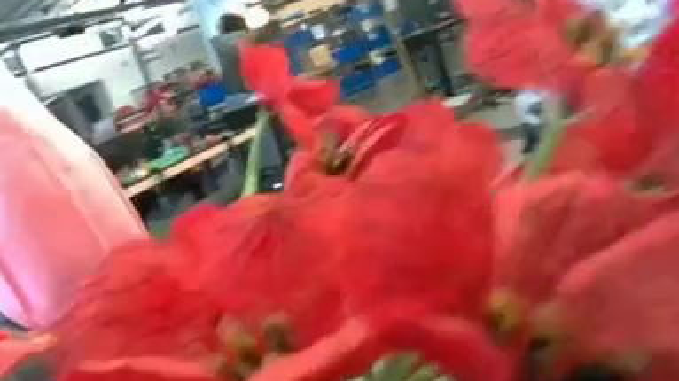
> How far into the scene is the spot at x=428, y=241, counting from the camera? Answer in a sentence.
Relative to the camera, the spot at x=428, y=241 sits at a depth of 7 centimetres.
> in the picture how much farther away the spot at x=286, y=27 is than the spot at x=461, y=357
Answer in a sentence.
The front-to-back separation from the spot at x=461, y=357 back to the spot at x=286, y=27 is 528 centimetres.
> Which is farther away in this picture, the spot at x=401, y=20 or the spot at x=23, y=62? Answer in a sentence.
Of the spot at x=401, y=20 and the spot at x=23, y=62, the camera is farther from the spot at x=401, y=20.
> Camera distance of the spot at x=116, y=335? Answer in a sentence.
The z-distance from the camera to the spot at x=116, y=335 is 7 centimetres.
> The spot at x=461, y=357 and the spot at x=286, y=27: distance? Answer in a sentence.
A straight line from the spot at x=461, y=357 to the spot at x=286, y=27 would be 552 centimetres long.
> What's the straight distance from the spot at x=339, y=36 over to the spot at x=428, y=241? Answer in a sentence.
As the crow flies, the spot at x=339, y=36 to the spot at x=428, y=241 is 556 centimetres.
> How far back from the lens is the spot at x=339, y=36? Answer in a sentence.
The distance between the lens and the spot at x=339, y=36 is 545 centimetres.
